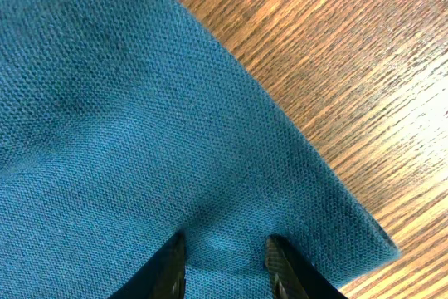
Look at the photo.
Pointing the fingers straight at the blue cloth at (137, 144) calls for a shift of 31 millimeters left and 36 millimeters up.
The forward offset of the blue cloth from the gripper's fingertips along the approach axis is 8 millimeters.
